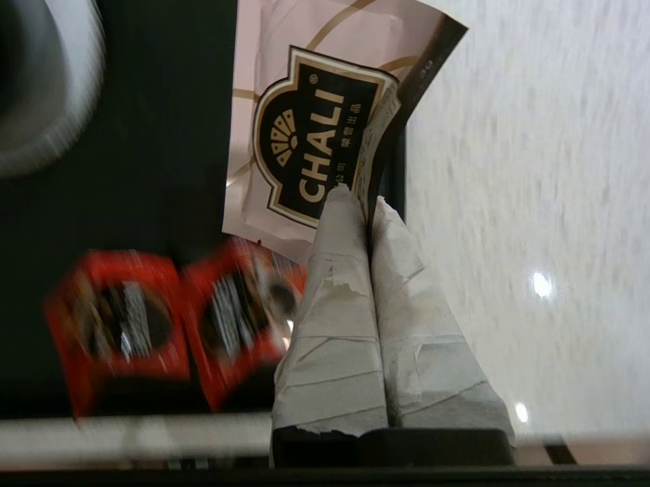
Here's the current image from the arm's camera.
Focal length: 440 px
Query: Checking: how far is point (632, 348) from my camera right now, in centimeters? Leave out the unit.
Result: 20.5
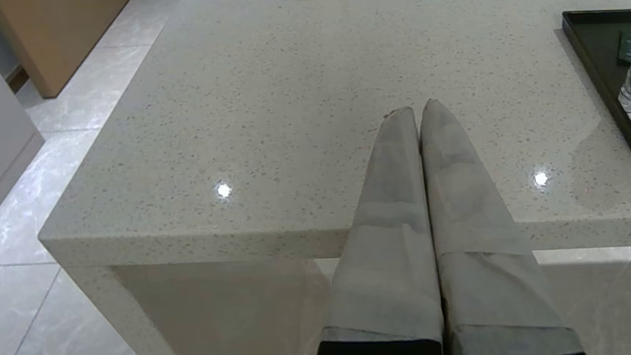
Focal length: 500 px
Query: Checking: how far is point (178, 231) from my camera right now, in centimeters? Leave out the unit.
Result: 39.3
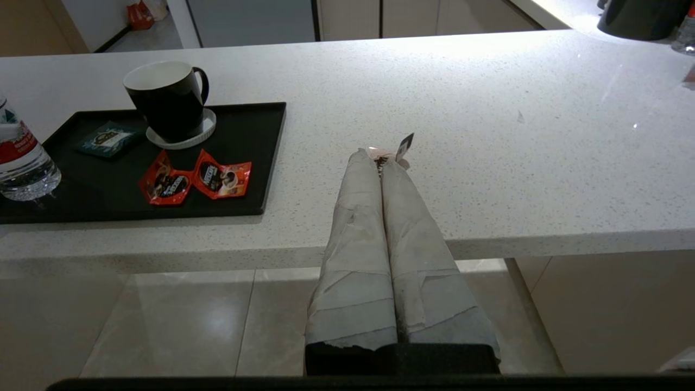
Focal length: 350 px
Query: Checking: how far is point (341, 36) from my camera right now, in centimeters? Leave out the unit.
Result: 193.6
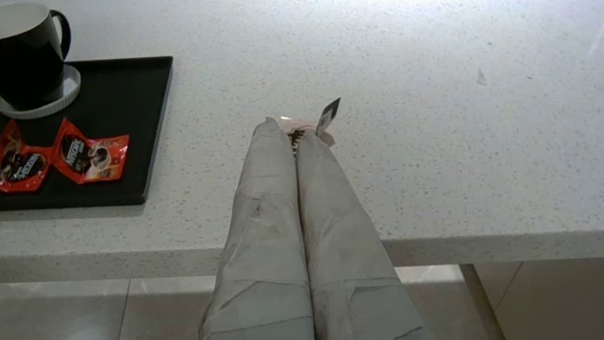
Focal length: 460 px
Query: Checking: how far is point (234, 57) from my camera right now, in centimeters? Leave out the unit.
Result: 59.1
